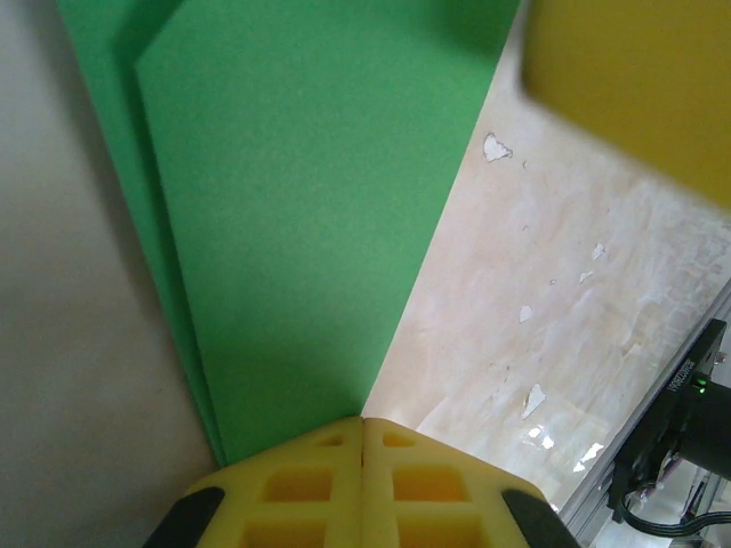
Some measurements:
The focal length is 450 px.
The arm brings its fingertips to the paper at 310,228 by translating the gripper 0.8 cm to the left, 4.9 cm up and 0.7 cm back.
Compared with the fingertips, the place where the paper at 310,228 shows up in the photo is higher.
